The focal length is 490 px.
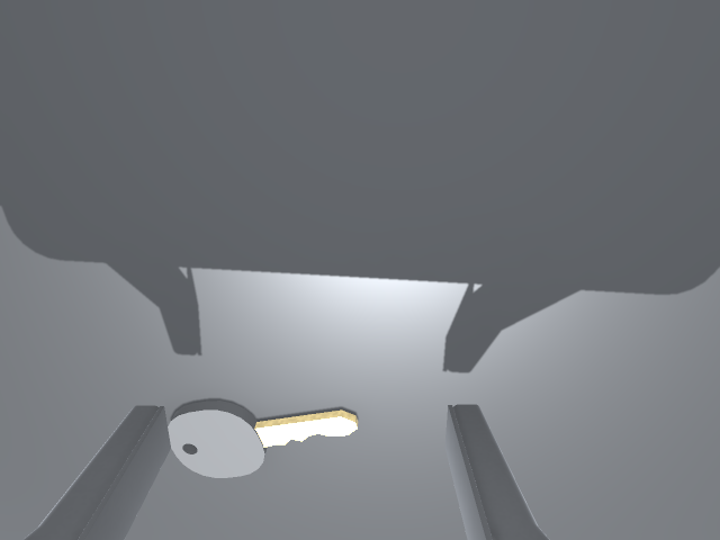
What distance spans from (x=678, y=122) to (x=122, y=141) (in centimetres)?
9.9

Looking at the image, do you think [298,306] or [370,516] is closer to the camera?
[298,306]

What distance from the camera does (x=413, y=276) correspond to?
10.3cm

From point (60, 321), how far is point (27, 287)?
0.010 meters

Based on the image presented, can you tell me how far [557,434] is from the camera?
12.1cm

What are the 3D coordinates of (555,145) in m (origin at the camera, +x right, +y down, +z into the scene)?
(0.035, -0.022, 0.088)

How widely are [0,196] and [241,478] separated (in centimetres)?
9.1

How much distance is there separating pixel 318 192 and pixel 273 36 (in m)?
0.028

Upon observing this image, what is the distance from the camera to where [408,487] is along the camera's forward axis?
0.442 feet

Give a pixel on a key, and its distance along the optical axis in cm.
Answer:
(241, 437), 12.5 cm

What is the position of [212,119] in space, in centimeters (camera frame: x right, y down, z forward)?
(-2.7, -2.7, 9.0)

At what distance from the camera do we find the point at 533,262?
0.325ft

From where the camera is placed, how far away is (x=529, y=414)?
0.119 meters

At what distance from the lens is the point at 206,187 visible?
9.6cm

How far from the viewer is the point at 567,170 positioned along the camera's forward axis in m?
0.090

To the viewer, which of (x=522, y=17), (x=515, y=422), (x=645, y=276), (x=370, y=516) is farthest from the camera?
(x=370, y=516)

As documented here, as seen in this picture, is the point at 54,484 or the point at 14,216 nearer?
the point at 14,216

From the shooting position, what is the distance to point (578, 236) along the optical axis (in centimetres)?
9.6
